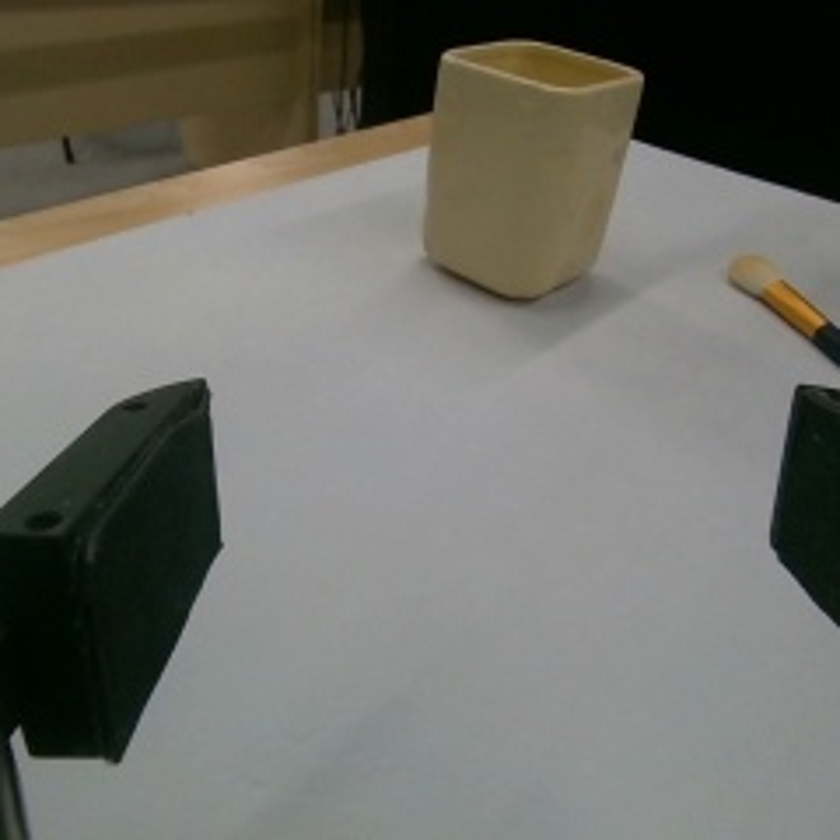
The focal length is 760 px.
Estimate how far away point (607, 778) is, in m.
0.20
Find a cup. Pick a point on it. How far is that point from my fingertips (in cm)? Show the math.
Where the fingertips would meet: at (489, 463), depth ≈ 11.2 cm
Cup: at (533, 162), depth ≈ 35.8 cm
Forward = object depth - fingertip depth = 35.8 - 11.2 = 24.6 cm
Right of the fingertips ≈ 4.5 cm
Down from the fingertips ≈ -12.7 cm
Distance = sqrt(forward^2 + right^2 + down^2) = sqrt(24.6^2 + 4.5^2 + (-12.7)^2) = 28.0 cm
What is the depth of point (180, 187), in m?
0.53
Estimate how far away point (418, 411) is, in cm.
32.1
